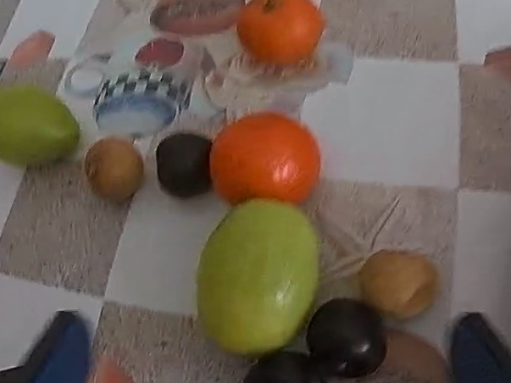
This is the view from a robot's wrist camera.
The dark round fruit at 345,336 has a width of 2.4 cm.
